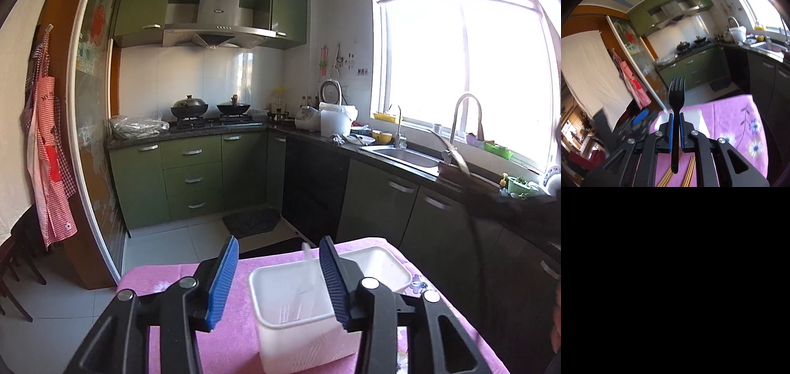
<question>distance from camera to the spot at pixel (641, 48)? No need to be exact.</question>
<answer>1487 mm.</answer>
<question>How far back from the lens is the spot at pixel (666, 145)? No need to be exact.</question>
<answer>70 mm.</answer>
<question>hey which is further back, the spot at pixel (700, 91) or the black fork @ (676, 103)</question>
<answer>The spot at pixel (700, 91).</answer>
